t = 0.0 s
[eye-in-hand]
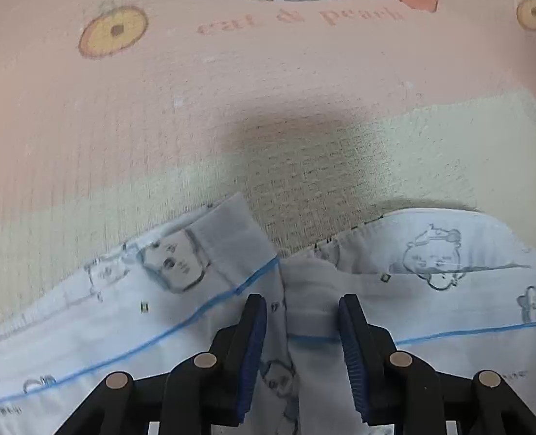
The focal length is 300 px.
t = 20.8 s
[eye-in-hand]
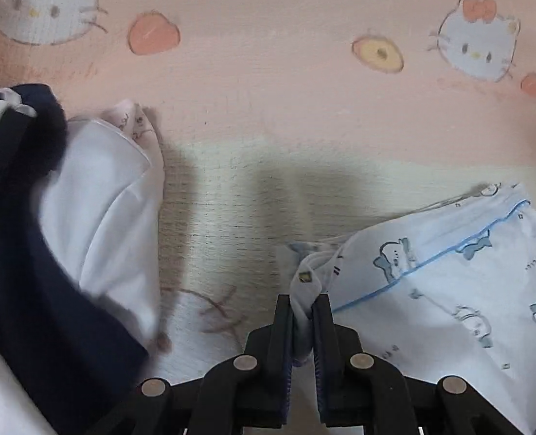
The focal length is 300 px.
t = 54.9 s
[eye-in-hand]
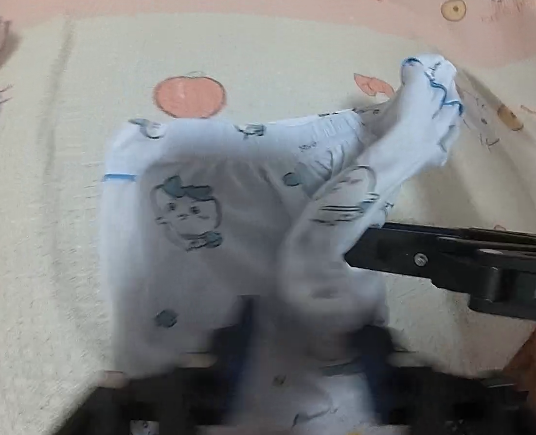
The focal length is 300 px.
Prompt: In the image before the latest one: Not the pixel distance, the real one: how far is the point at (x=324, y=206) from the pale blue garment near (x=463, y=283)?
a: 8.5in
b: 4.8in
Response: b: 4.8in

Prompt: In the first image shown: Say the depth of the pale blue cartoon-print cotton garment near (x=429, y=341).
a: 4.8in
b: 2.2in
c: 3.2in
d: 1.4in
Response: a: 4.8in

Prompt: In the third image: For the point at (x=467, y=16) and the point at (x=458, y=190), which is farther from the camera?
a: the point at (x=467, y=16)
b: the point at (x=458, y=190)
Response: a: the point at (x=467, y=16)

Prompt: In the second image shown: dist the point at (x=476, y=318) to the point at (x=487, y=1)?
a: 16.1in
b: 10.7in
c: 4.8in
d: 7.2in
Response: a: 16.1in

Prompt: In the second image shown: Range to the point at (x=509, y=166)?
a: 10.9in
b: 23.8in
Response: a: 10.9in

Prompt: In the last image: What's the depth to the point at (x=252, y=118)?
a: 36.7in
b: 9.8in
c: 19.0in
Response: b: 9.8in

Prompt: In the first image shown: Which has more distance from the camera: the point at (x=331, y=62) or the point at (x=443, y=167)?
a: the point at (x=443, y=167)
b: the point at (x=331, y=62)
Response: b: the point at (x=331, y=62)

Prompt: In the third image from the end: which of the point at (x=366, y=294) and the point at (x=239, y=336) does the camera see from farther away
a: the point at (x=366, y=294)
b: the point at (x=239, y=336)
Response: a: the point at (x=366, y=294)

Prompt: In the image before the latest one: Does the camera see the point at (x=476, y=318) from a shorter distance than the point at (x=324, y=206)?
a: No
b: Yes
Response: b: Yes

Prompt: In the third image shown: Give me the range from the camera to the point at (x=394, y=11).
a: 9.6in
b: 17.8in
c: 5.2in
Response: b: 17.8in

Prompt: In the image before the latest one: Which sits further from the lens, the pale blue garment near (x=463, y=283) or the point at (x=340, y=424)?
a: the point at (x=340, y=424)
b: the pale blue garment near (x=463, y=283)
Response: b: the pale blue garment near (x=463, y=283)

